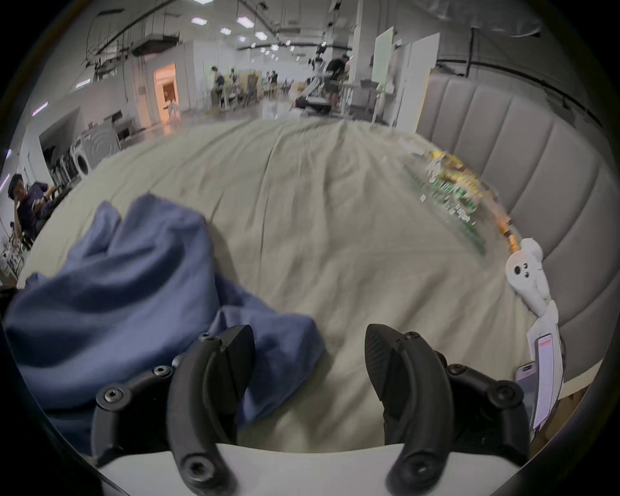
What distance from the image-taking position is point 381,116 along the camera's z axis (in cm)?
306.9

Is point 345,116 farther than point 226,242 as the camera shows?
Yes

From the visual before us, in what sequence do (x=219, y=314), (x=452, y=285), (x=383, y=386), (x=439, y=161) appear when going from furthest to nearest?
1. (x=439, y=161)
2. (x=452, y=285)
3. (x=219, y=314)
4. (x=383, y=386)

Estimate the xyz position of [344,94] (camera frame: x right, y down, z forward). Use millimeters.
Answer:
(683, -3119, 2826)

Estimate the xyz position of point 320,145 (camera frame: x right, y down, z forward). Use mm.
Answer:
(25, -259, 414)

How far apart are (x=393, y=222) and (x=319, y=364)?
0.202m

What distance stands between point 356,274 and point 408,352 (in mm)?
116

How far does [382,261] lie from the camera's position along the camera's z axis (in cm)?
19.3

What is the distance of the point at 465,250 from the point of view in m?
0.212

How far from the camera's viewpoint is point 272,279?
172mm

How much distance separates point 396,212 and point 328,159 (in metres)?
0.192

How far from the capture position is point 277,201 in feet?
0.825

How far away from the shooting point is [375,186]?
0.295 meters

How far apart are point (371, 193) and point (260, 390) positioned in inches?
11.50

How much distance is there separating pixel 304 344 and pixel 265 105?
5595 millimetres

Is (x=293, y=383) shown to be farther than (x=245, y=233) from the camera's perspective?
No

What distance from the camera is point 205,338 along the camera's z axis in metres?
0.077

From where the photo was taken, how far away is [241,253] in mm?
190

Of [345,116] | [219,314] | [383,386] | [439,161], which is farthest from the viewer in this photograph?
[345,116]

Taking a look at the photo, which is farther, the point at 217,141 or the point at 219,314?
the point at 217,141

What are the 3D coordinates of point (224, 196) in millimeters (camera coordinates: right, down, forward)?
(-132, -80, 256)

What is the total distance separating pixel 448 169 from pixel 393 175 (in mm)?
122

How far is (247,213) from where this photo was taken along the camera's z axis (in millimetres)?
232
